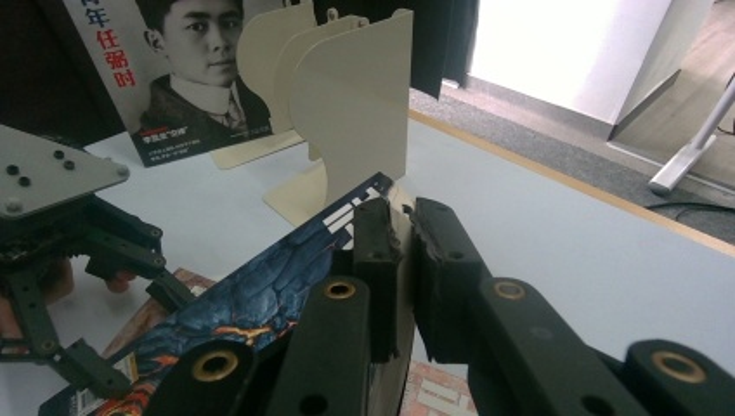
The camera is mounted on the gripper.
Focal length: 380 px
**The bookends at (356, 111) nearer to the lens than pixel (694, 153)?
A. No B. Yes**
B

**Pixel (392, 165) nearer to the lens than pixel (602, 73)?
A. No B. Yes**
B

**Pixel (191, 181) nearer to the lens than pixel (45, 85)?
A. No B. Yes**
B

